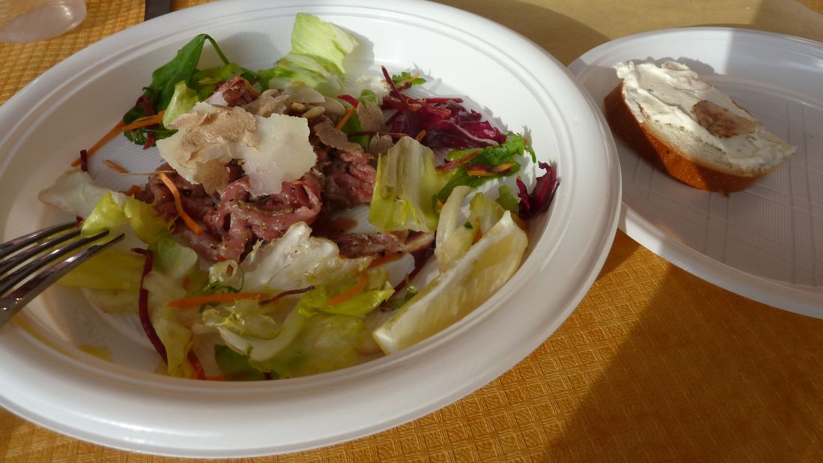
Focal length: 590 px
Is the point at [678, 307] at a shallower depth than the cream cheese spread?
yes
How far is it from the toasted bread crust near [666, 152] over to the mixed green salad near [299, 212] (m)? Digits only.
0.146
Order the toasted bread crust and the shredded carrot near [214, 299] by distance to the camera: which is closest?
shredded carrot
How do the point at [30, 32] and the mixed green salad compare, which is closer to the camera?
mixed green salad
